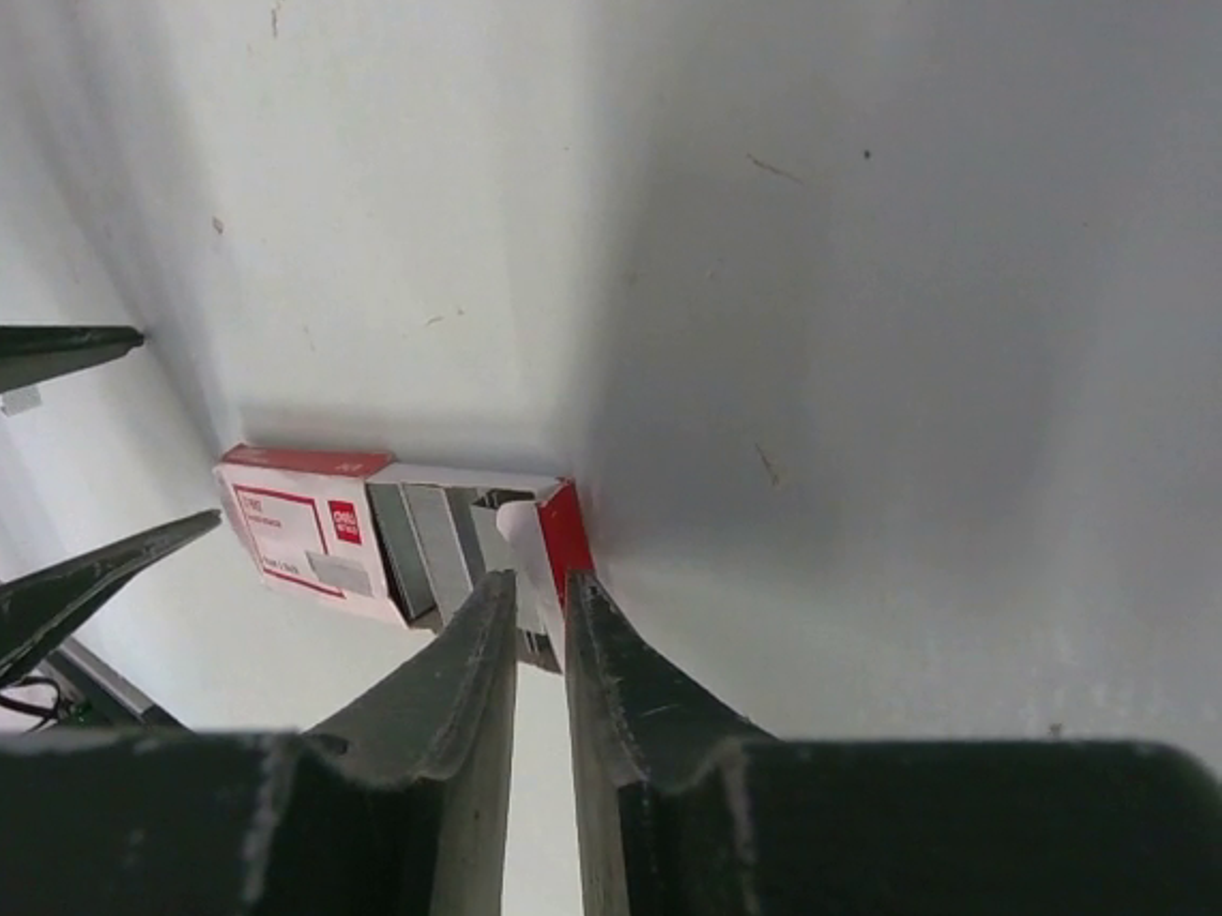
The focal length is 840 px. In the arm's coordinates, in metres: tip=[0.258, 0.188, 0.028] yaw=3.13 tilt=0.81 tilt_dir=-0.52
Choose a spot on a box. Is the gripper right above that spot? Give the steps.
Box: pixel (373, 536)
Spot straight below the gripper: (552, 576)
Offset right in the picture ≈ -0.054 m
Offset up in the picture ≈ -0.014 m (measured in the arm's xy plane; from this camera angle, the point appears above the landing spot)
Picture right, in the arm's axes = (cos(yaw), sin(yaw)) = (cos(3.13), sin(3.13)) = (-1.000, 0.012)
Picture up, in the arm's axes = (-sin(yaw), cos(yaw)) = (-0.012, -1.000)
Move = offset right × picture right + offset up × picture up = -0.054 × (-1.000, 0.012) + (-0.014) × (-0.012, -1.000) = (0.054, 0.013) m
Goal = tip + move = (0.258, 0.188) + (0.054, 0.013) = (0.312, 0.201) m
Length of the move = √(0.054² + 0.013²) = 0.056 m
Lined up (within 0.02 m)? 0.056 ≥ 0.02, so no
